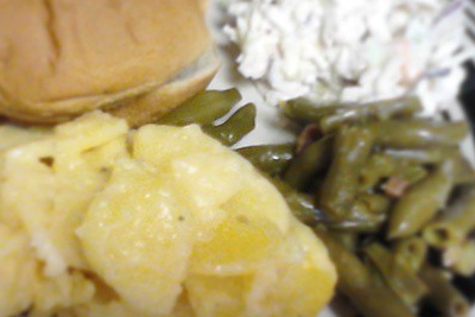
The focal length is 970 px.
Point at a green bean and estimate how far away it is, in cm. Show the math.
Pixel: (350, 109)
Edges: (282, 111), (420, 107)
Apparent size = √((420 − 282)² + (111 − 107)²) = 138 px
Physical size ≈ 4.9 cm
Distance from the camera = focal length × physical size / apparent size = 970 × 4.9 / 138 = 34.4 cm
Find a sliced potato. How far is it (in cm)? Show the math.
Pixel: (138, 238)
Edges: (121, 163), (156, 314)
Apparent size = √((156 − 121)² + (314 − 163)²) = 155 px
Physical size ≈ 4.8 cm
Distance from the camera = focal length × physical size / apparent size = 970 × 4.8 / 155 = 30.0 cm
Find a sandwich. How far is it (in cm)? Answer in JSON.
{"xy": [67, 1], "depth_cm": 36.7}
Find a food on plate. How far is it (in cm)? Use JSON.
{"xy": [115, 241], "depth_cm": 30.4}
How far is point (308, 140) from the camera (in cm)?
32.9
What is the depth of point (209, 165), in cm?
30.0
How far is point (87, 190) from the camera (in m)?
0.308
